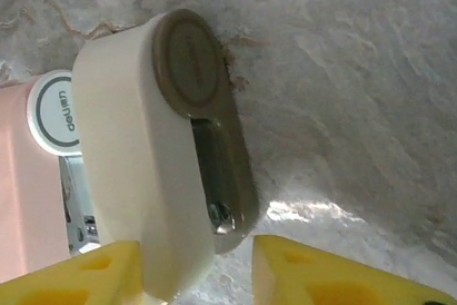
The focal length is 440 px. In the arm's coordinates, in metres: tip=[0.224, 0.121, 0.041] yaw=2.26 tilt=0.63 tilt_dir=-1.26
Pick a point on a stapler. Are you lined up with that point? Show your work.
Stapler: pixel (118, 148)
Going straight down, the gripper lands at: (197, 258)
Error right in the picture ≈ -0.016 m
Error up in the picture ≈ 0.025 m
Picture right, in the arm's axes = (cos(yaw), sin(yaw)) = (cos(2.26), sin(2.26)) = (-0.636, 0.772)
Picture up, in the arm's axes = (-sin(yaw), cos(yaw)) = (-0.772, -0.636)
Move = error right · picture right + error up · picture up = -0.016 · (-0.636, 0.772) + 0.025 · (-0.772, -0.636) = (-0.009, -0.028) m
New position = tip + move = (0.224, 0.121) + (-0.009, -0.028) = (0.215, 0.093) m
Distance to move = √((-0.009)² + (-0.028)²) = 0.029 m
Lined up (within 0.02 m)? 0.029 ≥ 0.02, so no
